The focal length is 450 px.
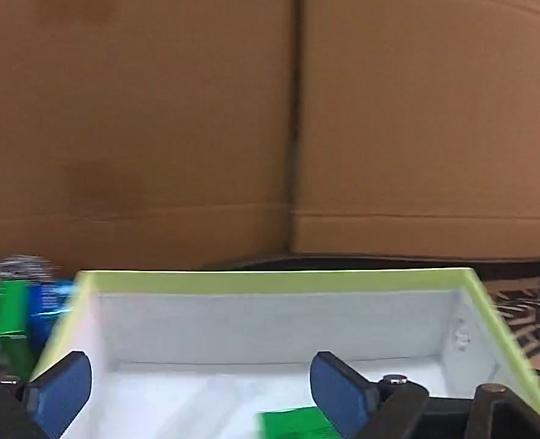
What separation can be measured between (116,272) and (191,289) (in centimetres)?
5.4

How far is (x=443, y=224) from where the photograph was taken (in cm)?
43.8

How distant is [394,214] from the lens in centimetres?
42.4

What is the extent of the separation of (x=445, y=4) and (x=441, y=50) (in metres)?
0.042

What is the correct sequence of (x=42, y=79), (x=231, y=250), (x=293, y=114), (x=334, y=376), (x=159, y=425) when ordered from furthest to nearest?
(x=231, y=250) > (x=293, y=114) > (x=42, y=79) > (x=159, y=425) > (x=334, y=376)

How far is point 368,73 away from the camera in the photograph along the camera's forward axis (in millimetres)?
360

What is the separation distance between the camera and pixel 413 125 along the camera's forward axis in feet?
1.266

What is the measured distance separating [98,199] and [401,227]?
287 mm

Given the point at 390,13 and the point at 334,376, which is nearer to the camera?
the point at 334,376

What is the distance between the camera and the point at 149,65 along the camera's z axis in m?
0.334

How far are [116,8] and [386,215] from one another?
11.78 inches

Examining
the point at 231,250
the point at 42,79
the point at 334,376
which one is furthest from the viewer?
the point at 231,250

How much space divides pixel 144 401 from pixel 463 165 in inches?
13.95

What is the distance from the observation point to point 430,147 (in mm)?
398

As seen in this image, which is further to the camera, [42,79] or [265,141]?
[265,141]

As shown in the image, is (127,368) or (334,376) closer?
(334,376)

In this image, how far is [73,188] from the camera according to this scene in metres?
0.367

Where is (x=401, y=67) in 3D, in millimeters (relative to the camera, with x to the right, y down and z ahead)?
(115, -130, 361)

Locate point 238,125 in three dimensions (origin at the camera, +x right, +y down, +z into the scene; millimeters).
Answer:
(-25, -79, 371)

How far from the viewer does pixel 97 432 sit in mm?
273

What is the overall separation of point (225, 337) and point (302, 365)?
6.7 cm

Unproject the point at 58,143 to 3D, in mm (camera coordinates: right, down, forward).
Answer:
(-176, -67, 346)

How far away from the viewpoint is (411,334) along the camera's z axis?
0.336 metres
